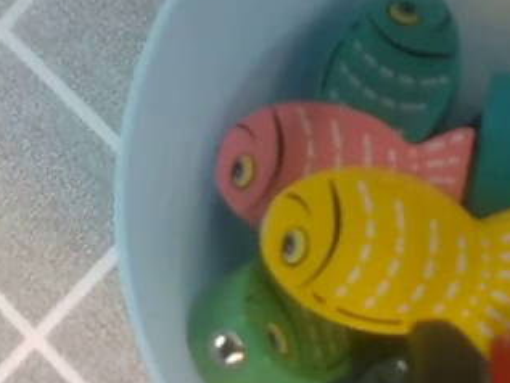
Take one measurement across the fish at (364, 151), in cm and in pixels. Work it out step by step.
True size ≈ 4.0 cm
Edges: (216, 171), (473, 137)
Size in the image = √((473 - 216)² + (171 - 137)²) = 259 px
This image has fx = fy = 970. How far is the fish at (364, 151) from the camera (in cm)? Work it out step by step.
Depth = focal length × true size / size in the image = 970 × 4.0 / 259 = 15.0 cm
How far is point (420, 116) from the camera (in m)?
0.160
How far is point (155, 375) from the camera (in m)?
0.136
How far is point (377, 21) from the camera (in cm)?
16.4
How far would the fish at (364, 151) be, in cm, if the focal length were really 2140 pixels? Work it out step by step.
Depth = focal length × true size / size in the image = 2140 × 4.0 / 259 = 33.1 cm
